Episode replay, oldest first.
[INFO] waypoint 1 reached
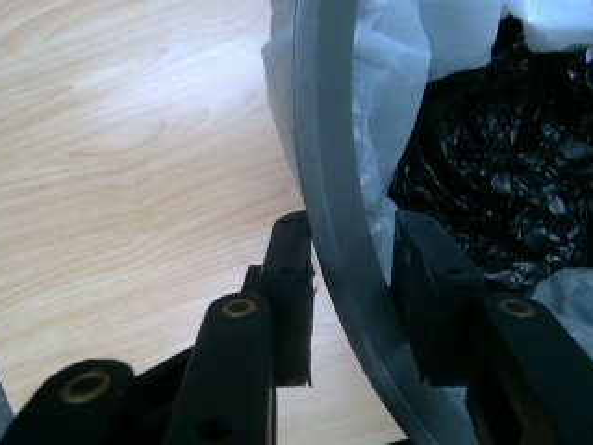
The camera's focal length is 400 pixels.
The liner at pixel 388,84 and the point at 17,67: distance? Estimated: 42.5 centimeters.
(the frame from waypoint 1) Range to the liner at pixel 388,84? Depth: 9.2 centimeters.
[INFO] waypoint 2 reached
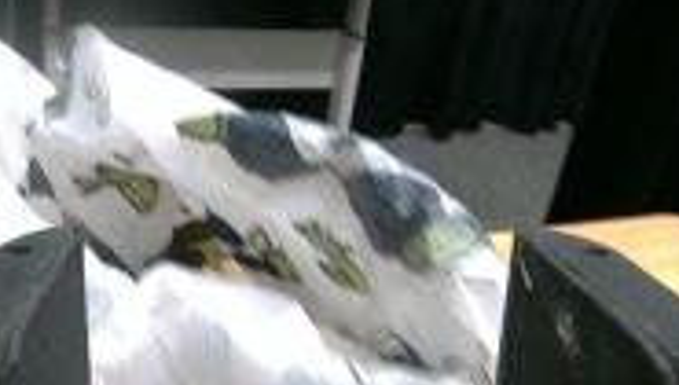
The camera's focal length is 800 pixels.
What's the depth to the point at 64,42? I'd estimate 176.0 centimeters.
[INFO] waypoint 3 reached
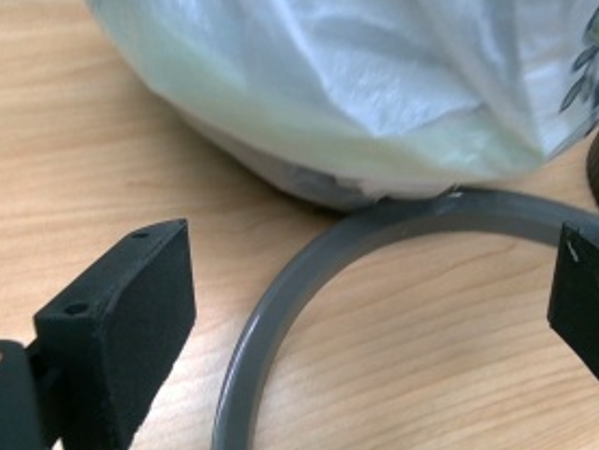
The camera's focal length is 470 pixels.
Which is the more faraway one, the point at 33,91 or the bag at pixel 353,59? Looks like the point at 33,91.
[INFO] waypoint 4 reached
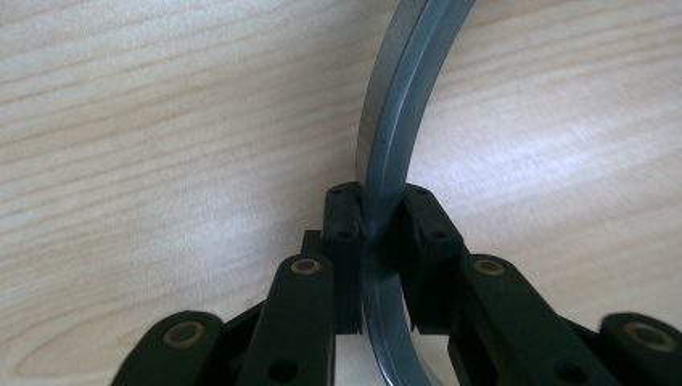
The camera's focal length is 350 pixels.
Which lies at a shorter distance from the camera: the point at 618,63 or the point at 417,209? Looks like the point at 417,209.
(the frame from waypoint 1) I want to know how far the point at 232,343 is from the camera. 6.4 centimeters or so.
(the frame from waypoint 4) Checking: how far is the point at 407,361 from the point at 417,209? approx 4.6 centimeters
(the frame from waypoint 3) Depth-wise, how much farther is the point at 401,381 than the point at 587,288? by 11.3 centimeters
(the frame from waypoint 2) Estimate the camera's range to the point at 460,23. 244.2 centimeters, roughly.
